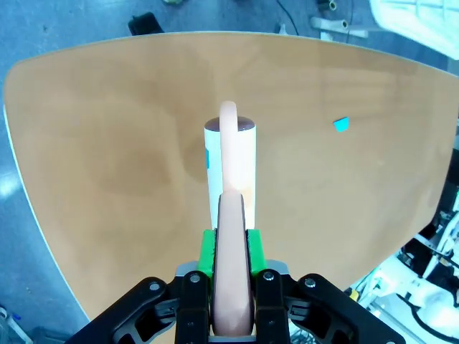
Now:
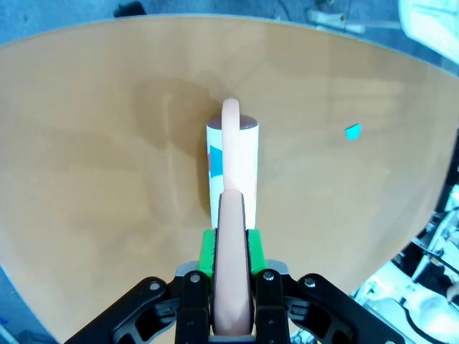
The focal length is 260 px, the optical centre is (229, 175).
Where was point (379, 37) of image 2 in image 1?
[382, 40]
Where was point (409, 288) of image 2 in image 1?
[415, 283]
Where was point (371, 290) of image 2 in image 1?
[377, 286]
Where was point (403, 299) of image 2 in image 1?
[408, 294]
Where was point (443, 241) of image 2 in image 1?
[452, 241]
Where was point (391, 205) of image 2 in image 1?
[389, 197]
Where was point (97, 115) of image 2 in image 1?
[126, 110]
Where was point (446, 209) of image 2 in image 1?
[454, 209]
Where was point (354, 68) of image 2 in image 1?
[340, 69]
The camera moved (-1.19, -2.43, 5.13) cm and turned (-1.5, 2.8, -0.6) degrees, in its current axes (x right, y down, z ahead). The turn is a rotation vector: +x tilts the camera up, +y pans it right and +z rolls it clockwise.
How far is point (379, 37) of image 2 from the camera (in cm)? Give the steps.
Match in image 1: (382, 40)
Lens distortion: too large to triangulate
Depth by eye ≈ 138.8 cm
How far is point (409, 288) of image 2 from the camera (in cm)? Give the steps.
Match in image 1: (415, 283)
Lens distortion: too large to triangulate
Depth by eye ≈ 76.8 cm
